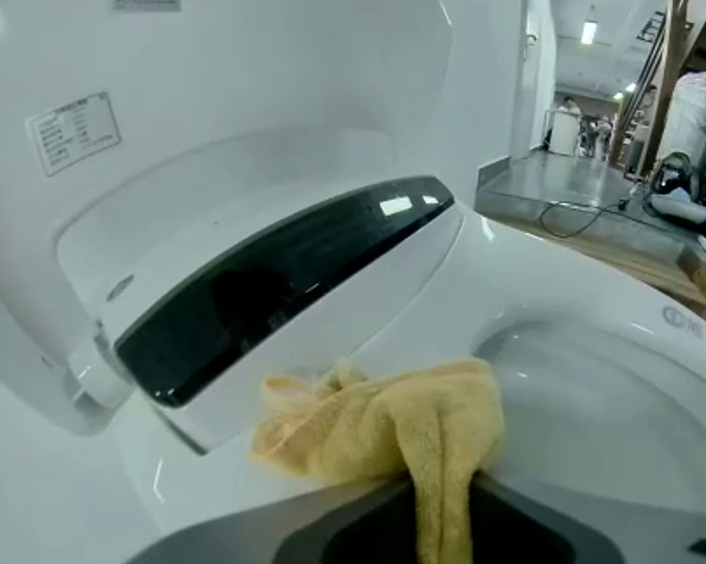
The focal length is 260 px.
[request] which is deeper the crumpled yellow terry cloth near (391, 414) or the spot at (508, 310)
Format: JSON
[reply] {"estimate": "spot at (508, 310)"}
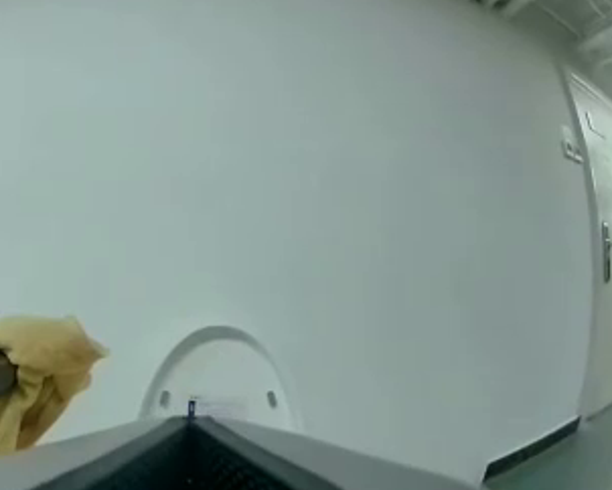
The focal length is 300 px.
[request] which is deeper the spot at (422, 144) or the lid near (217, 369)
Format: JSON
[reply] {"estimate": "spot at (422, 144)"}
